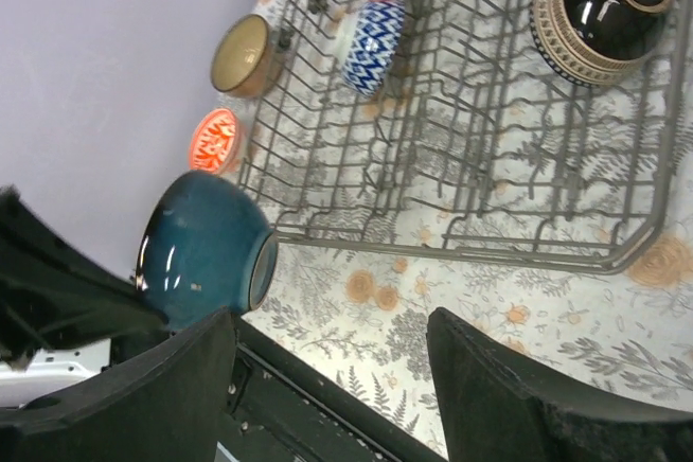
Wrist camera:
If the robot's other arm moved the dark blue bowl at <208, 253> into line with this gripper, toward which side of the image would it move it?
Right.
Toward which side of the frame must the patterned bowl at <370, 27> be moved to get to the dark blue bowl at <208, 253>? Say left or right.
Left.
Would you say the patterned bowl at <370, 27> is farther from the viewer than the dark blue bowl at <208, 253>, or closer to the viewer?
Farther.
In the image, should the patterned bowl at <370, 27> move up or down to reach the dark blue bowl at <208, 253>?
Down.
